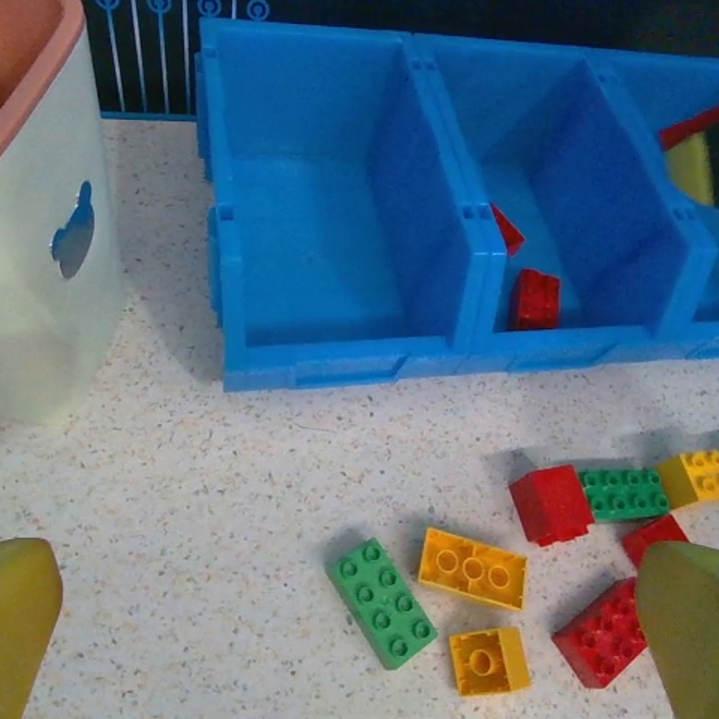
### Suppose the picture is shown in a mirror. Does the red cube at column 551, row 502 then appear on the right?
no

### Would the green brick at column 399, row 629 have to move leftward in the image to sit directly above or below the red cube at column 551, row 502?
no

